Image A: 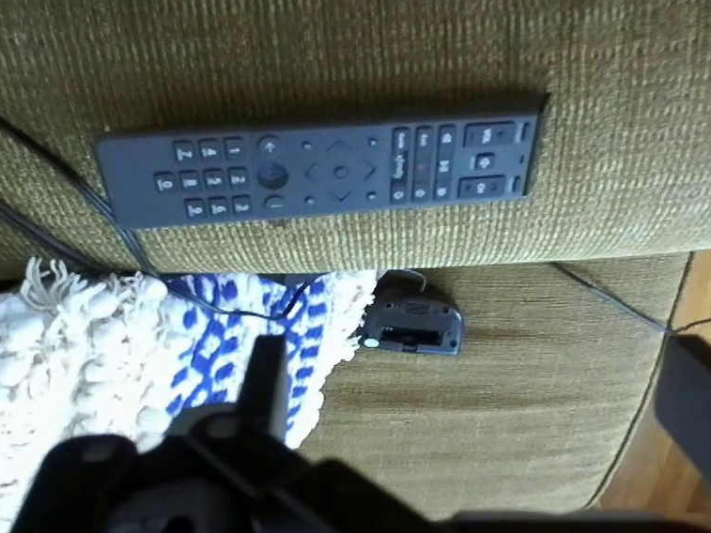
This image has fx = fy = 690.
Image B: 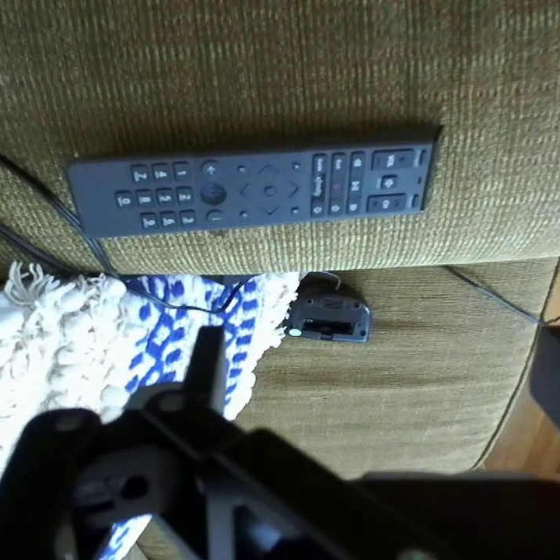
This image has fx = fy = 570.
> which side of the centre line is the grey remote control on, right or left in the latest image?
left
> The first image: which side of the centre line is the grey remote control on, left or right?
left
